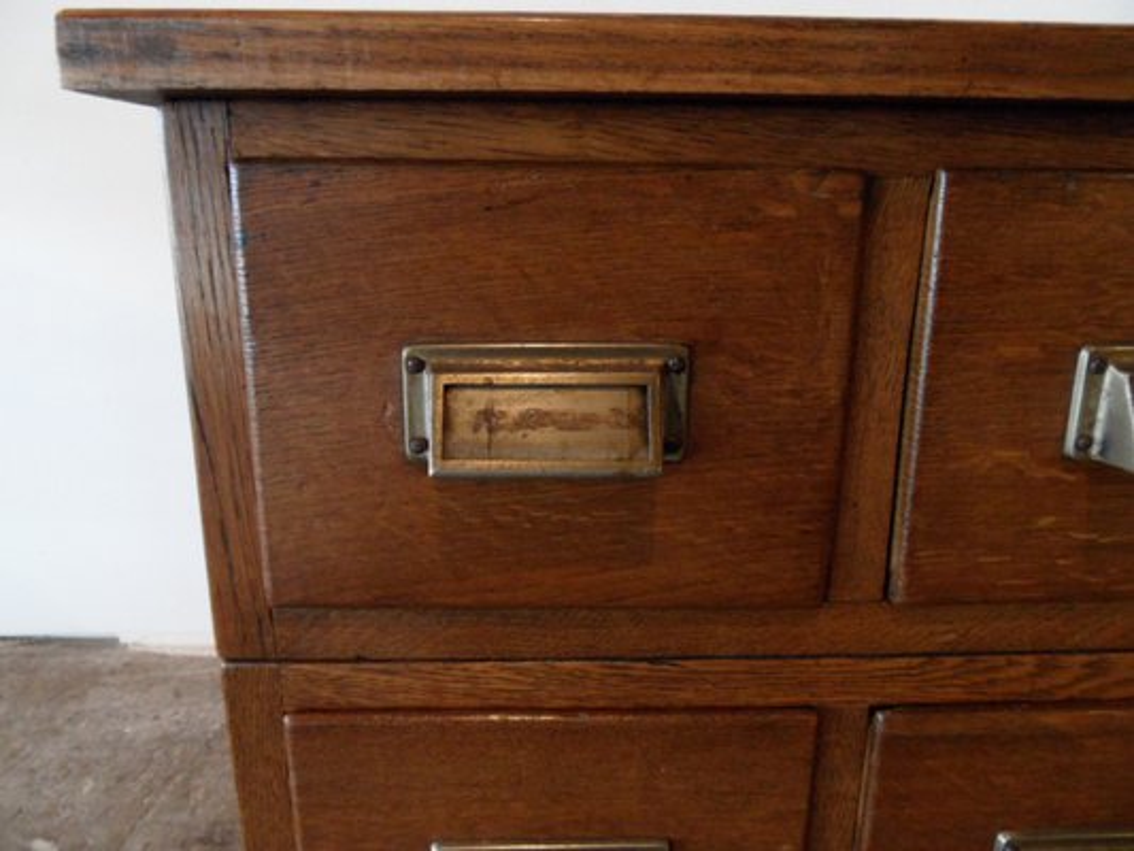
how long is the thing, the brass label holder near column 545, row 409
3 inches
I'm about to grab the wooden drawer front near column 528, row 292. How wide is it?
7 inches
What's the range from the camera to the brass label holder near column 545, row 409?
12 inches
